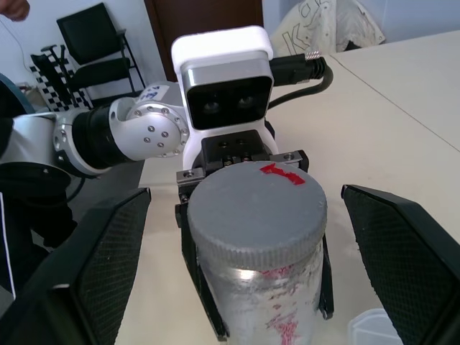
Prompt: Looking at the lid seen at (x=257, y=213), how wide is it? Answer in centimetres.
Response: 4.2 centimetres.

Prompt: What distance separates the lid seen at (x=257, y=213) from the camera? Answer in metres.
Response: 0.086 metres.

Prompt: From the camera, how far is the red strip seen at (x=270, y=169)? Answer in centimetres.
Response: 10.4 centimetres.

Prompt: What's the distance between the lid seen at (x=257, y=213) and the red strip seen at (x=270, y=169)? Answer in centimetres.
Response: 2.3 centimetres.

